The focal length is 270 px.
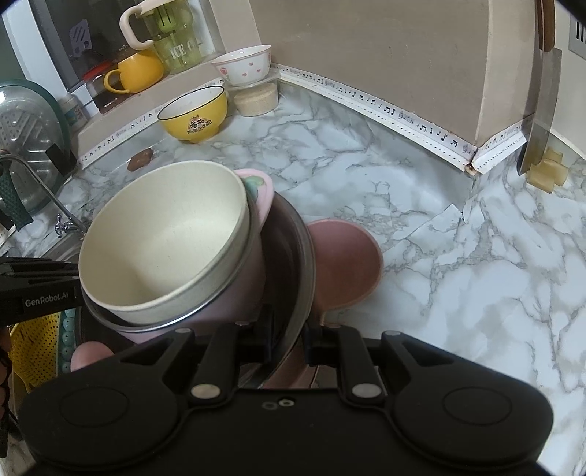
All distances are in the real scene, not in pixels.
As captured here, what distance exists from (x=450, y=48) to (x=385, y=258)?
8.45 inches

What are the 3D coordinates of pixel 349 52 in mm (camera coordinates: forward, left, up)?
(280, -81, 256)

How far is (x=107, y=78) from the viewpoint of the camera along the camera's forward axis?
35.4 centimetres

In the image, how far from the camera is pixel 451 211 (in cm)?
24.6

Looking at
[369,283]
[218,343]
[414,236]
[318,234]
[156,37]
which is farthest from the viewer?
[156,37]

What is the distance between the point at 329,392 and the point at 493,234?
263 millimetres

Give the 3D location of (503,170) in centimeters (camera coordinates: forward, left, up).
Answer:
(23.9, -26.0, 9.3)

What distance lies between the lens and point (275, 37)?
393mm

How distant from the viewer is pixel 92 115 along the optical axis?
15.82 inches

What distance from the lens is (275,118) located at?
0.441m

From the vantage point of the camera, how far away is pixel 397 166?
30.2 centimetres

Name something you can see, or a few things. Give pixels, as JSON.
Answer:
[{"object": "pink bowl", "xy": [348, 267]}, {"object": "cleaver", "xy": [538, 121]}]

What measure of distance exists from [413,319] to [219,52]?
1.923 ft

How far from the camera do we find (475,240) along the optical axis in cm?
21.8

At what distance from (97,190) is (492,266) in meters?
0.578

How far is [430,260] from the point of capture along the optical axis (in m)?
0.214

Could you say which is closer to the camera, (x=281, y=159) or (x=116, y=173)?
(x=281, y=159)

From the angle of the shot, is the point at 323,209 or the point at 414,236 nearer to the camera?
the point at 414,236
